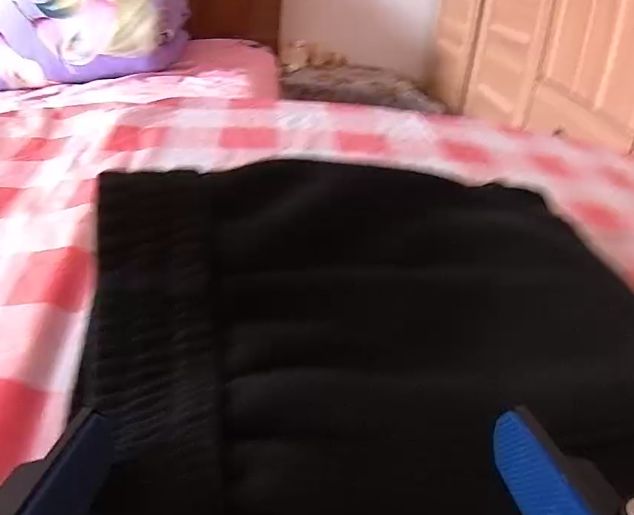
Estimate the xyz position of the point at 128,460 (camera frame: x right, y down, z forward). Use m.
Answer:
(-0.052, 0.055, 0.111)

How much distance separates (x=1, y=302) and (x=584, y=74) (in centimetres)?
113.2

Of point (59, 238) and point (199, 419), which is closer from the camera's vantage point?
point (199, 419)

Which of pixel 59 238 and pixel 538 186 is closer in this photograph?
pixel 59 238

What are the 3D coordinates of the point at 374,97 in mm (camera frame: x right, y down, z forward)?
(192, -536, 1482)

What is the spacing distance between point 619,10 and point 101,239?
1052 mm

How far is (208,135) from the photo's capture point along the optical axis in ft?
1.538

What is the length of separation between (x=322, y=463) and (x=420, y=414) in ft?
0.123

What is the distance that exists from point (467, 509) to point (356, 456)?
3.6 centimetres

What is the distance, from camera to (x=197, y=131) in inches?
18.63

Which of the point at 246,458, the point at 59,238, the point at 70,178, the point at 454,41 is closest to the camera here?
the point at 246,458

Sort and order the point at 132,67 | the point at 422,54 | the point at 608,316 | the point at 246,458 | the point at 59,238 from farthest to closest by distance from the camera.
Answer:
1. the point at 422,54
2. the point at 132,67
3. the point at 59,238
4. the point at 608,316
5. the point at 246,458

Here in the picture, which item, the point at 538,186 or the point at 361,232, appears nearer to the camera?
the point at 361,232

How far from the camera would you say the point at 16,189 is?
358 mm

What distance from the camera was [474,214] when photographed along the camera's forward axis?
0.826 ft

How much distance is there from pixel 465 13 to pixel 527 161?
1220mm

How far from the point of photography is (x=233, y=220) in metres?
0.198

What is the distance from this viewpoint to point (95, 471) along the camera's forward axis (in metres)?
0.091

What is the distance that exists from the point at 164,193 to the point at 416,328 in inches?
4.79

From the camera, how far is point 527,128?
3.725 feet

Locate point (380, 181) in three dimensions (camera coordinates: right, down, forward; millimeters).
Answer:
(34, -40, 241)

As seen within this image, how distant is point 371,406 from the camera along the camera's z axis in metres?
0.136

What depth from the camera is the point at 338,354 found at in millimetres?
168
